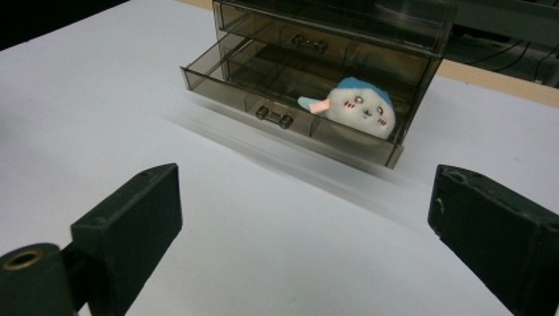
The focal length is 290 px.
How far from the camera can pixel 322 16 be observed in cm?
29.1

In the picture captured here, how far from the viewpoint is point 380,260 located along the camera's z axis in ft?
0.742

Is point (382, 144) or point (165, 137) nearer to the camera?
point (382, 144)

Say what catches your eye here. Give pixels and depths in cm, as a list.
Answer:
- plush toy (359, 107): 24.2 cm
- open drawer (290, 117): 26.1 cm

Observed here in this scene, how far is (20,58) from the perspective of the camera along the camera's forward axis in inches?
16.08

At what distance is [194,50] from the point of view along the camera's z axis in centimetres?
43.5

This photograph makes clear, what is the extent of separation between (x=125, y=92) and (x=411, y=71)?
330 millimetres

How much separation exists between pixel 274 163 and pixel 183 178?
0.089m

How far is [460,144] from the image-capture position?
1.022 ft

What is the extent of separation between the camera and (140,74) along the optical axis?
0.389 metres

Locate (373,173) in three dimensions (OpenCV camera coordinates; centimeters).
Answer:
(9.4, 1.5, 28.4)

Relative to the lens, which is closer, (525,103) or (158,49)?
(525,103)

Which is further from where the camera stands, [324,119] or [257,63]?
[257,63]

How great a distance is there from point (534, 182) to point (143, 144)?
0.398 metres

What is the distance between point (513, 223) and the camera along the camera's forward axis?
0.216 feet

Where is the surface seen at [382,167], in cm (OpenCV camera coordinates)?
(10.4, 1.0, 28.8)

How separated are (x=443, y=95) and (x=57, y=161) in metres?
0.451

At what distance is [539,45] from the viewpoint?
4.914ft
